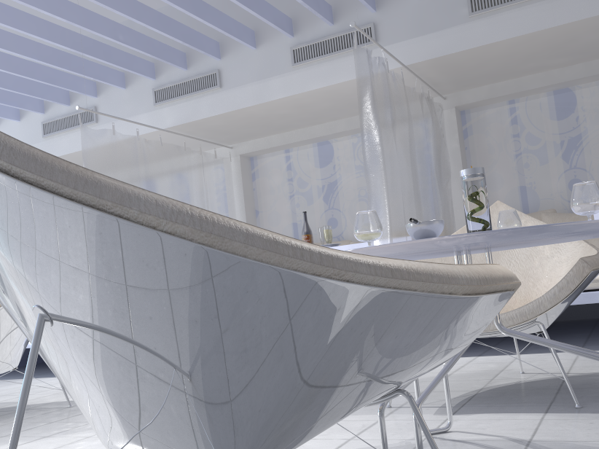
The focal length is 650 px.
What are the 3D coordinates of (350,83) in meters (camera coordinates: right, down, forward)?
(0.39, -1.08, 5.01)

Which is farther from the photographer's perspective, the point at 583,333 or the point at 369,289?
the point at 583,333

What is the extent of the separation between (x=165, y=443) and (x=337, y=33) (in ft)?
14.5

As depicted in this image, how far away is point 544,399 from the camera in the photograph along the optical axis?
2197mm

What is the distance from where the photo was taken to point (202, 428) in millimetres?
871

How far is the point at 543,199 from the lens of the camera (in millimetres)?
5371

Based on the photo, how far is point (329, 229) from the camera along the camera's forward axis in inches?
195

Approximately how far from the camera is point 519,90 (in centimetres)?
531

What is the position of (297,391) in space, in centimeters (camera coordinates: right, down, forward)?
(0, 22, 83)

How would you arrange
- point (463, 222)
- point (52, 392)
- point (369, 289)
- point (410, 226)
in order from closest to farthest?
point (369, 289) → point (410, 226) → point (52, 392) → point (463, 222)

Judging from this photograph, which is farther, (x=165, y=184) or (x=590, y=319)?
(x=165, y=184)

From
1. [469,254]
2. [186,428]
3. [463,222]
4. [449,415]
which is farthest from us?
[463,222]

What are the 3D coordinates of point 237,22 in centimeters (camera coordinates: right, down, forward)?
(-48, -158, 512)

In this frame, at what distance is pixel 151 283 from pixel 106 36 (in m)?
4.45

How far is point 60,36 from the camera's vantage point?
4.87 meters

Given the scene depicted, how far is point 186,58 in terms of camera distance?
18.5 feet

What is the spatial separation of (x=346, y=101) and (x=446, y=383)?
3892 millimetres

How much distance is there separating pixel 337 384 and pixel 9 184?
486 millimetres

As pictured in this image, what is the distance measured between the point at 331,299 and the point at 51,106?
6.27 meters

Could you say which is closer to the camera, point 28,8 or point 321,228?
point 321,228

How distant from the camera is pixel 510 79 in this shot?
5.35 meters

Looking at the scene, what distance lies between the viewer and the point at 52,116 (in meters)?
6.39

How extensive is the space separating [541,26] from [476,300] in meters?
3.91
